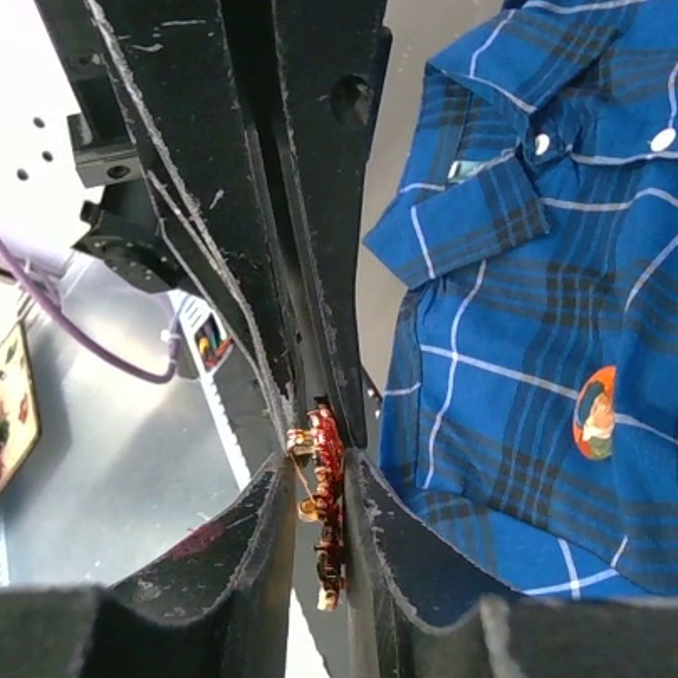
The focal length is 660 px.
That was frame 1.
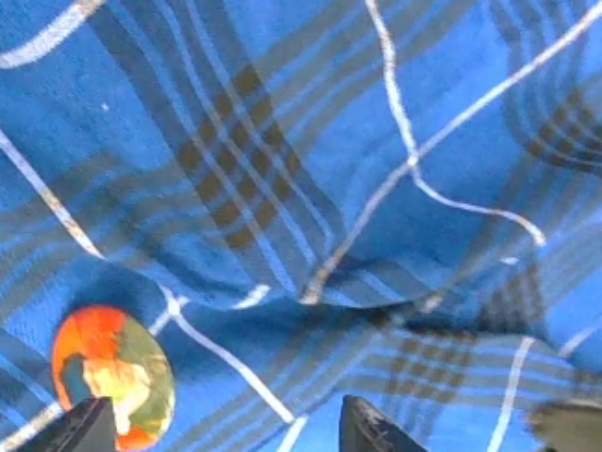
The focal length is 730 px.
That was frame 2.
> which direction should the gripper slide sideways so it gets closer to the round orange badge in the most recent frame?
left
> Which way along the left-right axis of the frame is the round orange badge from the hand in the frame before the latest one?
right
